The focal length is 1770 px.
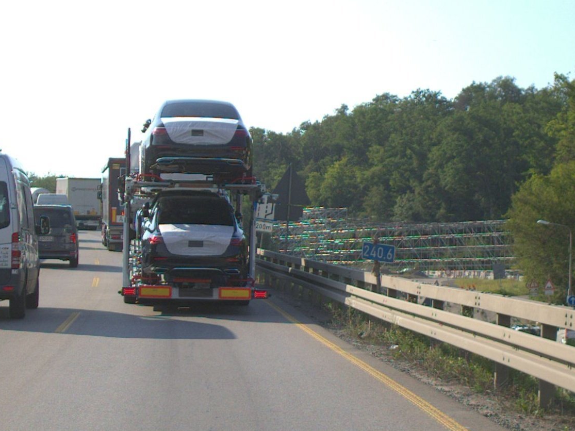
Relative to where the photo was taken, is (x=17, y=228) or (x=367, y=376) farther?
(x=17, y=228)

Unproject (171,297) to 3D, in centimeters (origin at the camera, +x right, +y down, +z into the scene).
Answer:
(-197, 138, 2997)

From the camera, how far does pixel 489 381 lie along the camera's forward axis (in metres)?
16.9

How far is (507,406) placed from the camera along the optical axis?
49.3ft

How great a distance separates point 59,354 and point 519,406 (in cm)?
698

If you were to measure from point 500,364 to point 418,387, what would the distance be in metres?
1.02

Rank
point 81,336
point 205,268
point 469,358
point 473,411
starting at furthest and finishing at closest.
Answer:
1. point 205,268
2. point 81,336
3. point 469,358
4. point 473,411

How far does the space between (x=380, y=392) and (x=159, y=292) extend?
560 inches

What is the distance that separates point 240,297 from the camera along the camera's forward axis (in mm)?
29958

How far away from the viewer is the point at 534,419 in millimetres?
14096

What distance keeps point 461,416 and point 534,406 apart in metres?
0.77

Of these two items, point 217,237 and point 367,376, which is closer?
point 367,376

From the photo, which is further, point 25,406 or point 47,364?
point 47,364

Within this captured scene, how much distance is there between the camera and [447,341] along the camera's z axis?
20.5m

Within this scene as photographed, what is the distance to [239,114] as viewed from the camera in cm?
3043

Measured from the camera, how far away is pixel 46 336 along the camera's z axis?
2327 cm

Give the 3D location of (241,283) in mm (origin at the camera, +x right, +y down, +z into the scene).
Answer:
(-819, 1203, 31320)

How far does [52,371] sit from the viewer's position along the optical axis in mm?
17711

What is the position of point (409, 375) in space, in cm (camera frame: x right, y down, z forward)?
(125, 163, 1817)

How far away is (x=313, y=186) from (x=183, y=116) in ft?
53.8

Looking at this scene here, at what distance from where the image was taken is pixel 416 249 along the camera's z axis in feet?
81.0

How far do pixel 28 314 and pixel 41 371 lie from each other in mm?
9636

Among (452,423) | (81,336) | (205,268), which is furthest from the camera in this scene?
(205,268)
